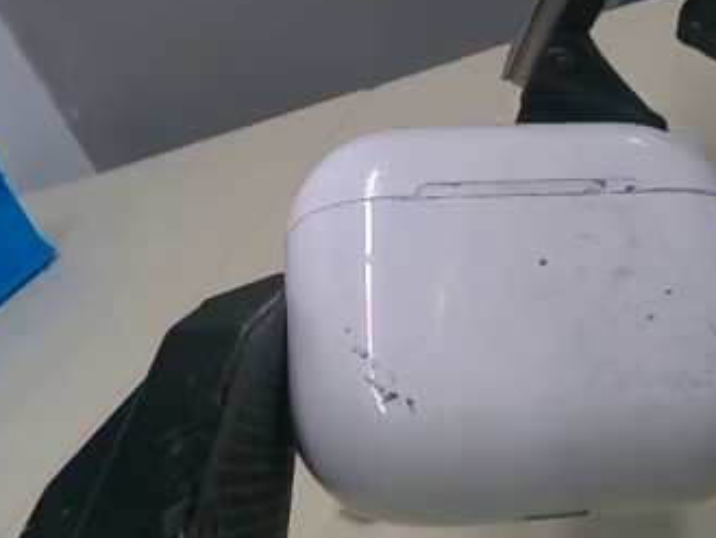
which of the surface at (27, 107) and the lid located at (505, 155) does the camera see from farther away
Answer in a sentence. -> It would be the surface at (27, 107).
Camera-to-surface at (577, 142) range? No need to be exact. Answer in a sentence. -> It's 91 millimeters away.
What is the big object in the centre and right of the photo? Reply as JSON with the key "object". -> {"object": "white earbuds charging case"}
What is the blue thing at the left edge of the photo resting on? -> The blue thing is on a pale cream tabletop.
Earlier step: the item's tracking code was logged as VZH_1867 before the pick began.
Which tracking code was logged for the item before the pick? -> The tracking code logged was VZH_1867.
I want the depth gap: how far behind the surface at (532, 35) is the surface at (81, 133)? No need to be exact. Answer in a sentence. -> My estimate is 761 millimeters.
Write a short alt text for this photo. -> Scuffed white earbuds case near gripper
